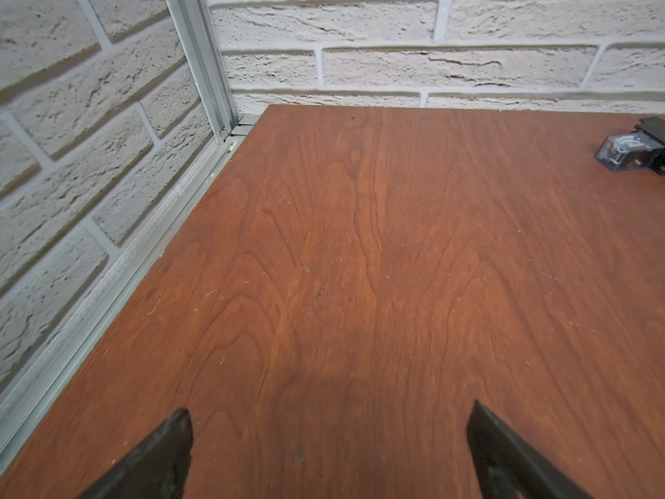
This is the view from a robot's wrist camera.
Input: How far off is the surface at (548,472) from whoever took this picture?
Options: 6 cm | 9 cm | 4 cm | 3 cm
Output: 6 cm
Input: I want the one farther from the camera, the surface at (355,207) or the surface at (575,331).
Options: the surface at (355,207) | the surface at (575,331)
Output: the surface at (355,207)
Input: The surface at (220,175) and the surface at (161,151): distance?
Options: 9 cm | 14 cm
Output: 9 cm
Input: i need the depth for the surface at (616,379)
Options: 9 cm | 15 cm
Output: 15 cm
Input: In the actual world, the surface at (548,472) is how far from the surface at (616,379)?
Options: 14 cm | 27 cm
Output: 14 cm
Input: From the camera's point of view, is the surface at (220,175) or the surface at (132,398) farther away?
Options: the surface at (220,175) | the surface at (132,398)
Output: the surface at (220,175)
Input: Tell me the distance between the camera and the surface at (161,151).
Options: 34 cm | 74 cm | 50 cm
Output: 34 cm
